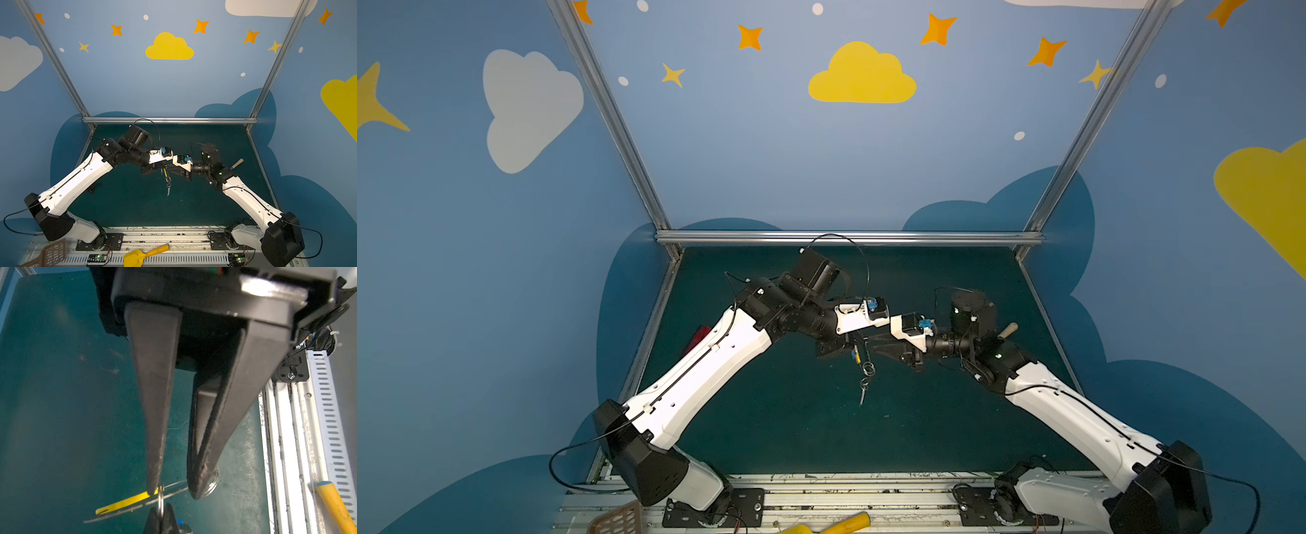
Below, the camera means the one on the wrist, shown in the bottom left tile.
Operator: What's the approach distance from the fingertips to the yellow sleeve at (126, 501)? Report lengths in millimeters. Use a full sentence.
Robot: Projected onto the approach axis, the distance from the fingertips to the yellow sleeve at (126, 501) comes to 168 millimeters.
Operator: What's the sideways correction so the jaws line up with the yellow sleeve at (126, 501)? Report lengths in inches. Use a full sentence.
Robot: The side offset from the fingertips to the yellow sleeve at (126, 501) works out to 2.6 inches to the left.
